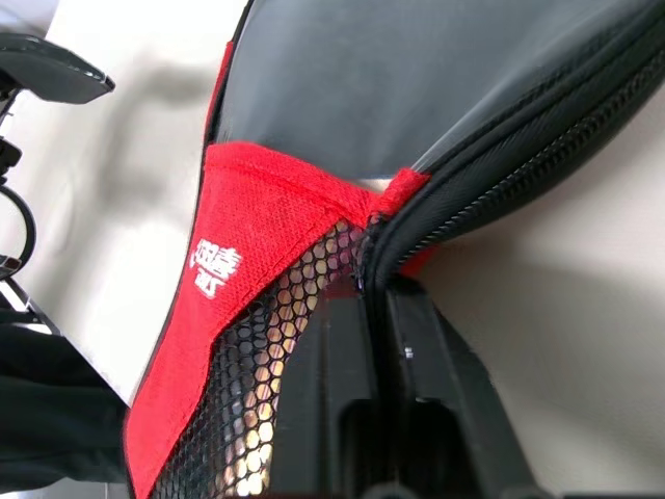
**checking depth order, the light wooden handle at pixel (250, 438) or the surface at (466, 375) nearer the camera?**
the surface at (466, 375)

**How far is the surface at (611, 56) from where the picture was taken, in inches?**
~2.7 inches

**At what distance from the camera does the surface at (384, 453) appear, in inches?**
~2.6 inches

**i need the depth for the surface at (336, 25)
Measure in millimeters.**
~138 millimeters

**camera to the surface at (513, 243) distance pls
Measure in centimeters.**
~9.5 centimeters

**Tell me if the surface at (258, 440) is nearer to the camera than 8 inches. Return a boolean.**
true

